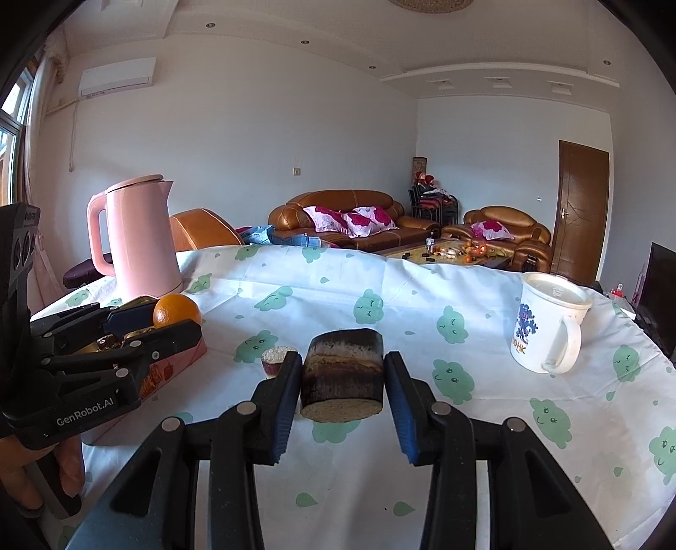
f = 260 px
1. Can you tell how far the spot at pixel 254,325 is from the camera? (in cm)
In camera coordinates, the spot at pixel 254,325 has a depth of 33.0 cm.
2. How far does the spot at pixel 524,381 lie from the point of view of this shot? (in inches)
From where the picture was taken, the spot at pixel 524,381 is about 8.6 in away.
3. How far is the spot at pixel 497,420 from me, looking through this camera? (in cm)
In this image, the depth of the spot at pixel 497,420 is roughly 17.8 cm.
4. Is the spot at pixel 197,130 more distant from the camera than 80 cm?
yes
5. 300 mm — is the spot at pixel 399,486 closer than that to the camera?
yes
